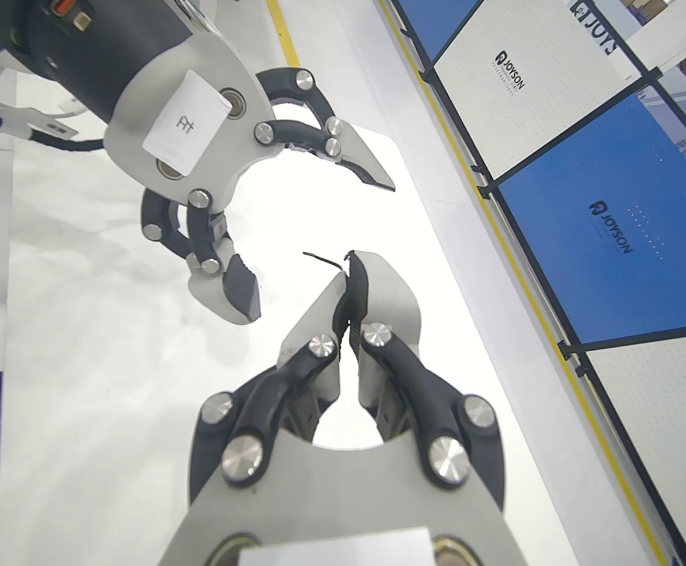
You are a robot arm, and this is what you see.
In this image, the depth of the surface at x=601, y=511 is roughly 1.48 meters.
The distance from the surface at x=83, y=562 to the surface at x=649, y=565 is 2.77 meters.
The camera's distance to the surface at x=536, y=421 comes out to 1.52 meters.
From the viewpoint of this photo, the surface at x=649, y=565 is 1.48 meters away.
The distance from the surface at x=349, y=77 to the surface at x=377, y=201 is 1.88 meters.
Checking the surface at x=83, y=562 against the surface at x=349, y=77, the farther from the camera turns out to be the surface at x=349, y=77.
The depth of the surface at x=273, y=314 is 0.32 meters.
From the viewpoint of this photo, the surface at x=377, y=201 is 0.50 meters away.
